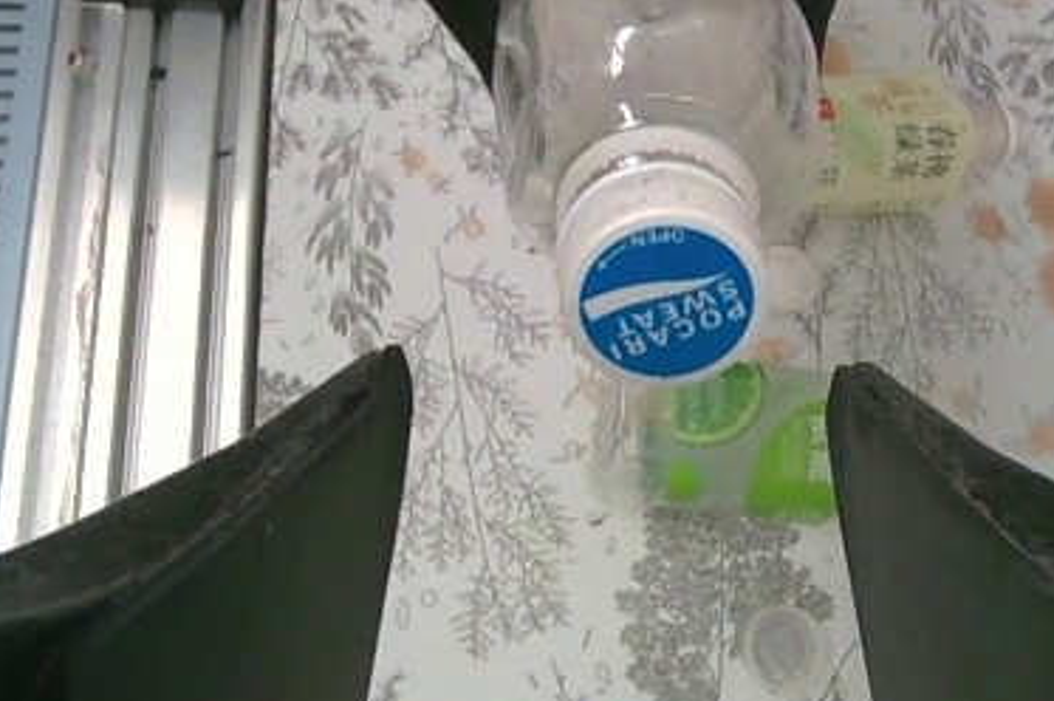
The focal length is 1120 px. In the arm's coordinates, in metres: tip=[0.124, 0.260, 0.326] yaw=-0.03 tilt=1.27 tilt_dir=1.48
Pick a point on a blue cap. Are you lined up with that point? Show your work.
Blue cap: pixel (668, 275)
Spot straight below the gripper: (605, 401)
Error right in the image ≈ 0.006 m
Error up in the image ≈ 0.014 m
Image right, in the arm's axes = (cos(yaw), sin(yaw)) = (cos(-0.03), sin(-0.03)) = (1.000, -0.030)
Image up, in the arm's axes = (-sin(yaw), cos(yaw)) = (0.030, 1.000)
Move = error right * image right + error up * image up = 0.006 * (1.000, -0.030) + 0.014 * (0.030, 1.000) = (0.006, 0.014) m
Goal = tip + move = (0.124, 0.260) + (0.006, 0.014) = (0.130, 0.274) m
Length of the move = sqrt(0.006^2 + 0.014^2) = 0.015 m
Lined up (within 0.02 m)? 0.015 < 0.02, so yes
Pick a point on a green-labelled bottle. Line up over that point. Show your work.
Green-labelled bottle: pixel (753, 439)
Spot straight below the gripper: (605, 401)
Error right in the image ≈ 0.098 m
Error up in the image ≈ 0.053 m (measured in the arm's xy plane; from this camera angle, the point appears below the landing spot)
Image right, in the arm's axes = (cos(yaw), sin(yaw)) = (cos(-0.03), sin(-0.03)) = (1.000, -0.030)
Image up, in the arm's axes = (-sin(yaw), cos(yaw)) = (0.030, 1.000)
Move = error right * image right + error up * image up = 0.098 * (1.000, -0.030) + 0.053 * (0.030, 1.000) = (0.100, 0.050) m
Goal = tip + move = (0.124, 0.260) + (0.100, 0.050) = (0.224, 0.310) m
Length of the move = sqrt(0.100^2 + 0.050^2) = 0.112 m
Already lined up (within 0.02 m)? 0.112 >= 0.02, so no
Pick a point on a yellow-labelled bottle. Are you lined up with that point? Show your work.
Yellow-labelled bottle: pixel (908, 148)
Spot straight below the gripper: (605, 401)
Error right in the image ≈ 0.174 m
Error up in the image ≈ 0.184 m
Image right, in the arm's axes = (cos(yaw), sin(yaw)) = (cos(-0.03), sin(-0.03)) = (1.000, -0.030)
Image up, in the arm's axes = (-sin(yaw), cos(yaw)) = (0.030, 1.000)
Move = error right * image right + error up * image up = 0.174 * (1.000, -0.030) + 0.184 * (0.030, 1.000) = (0.180, 0.179) m
Goal = tip + move = (0.124, 0.260) + (0.180, 0.179) = (0.304, 0.439) m
Length of the move = sqrt(0.180^2 + 0.179^2) = 0.254 m
Lined up (within 0.02 m)? 0.254 >= 0.02, so no
